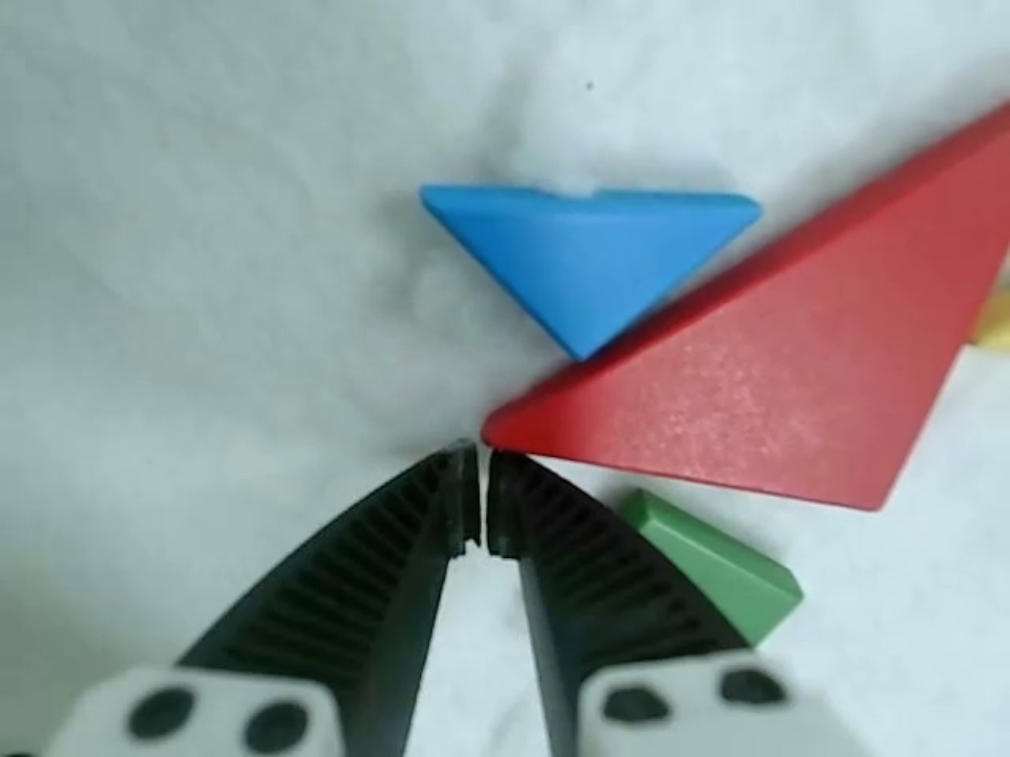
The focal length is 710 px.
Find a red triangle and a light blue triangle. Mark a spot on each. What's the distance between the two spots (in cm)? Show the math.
Red triangle: at (772, 379), depth ≈ 11.1 cm
Light blue triangle: at (587, 254), depth ≈ 10.1 cm
Gap across the image ≈ 3.5 cm
Depth gap = 11.1 − 10.1 = 1.0 cm
Straight-line distance = √(gap across the image² + depth gap²) = √(3.5² + 1.0²) = 3.6 cm
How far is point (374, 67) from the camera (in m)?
0.100
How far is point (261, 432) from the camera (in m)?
0.121
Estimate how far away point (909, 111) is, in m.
0.104
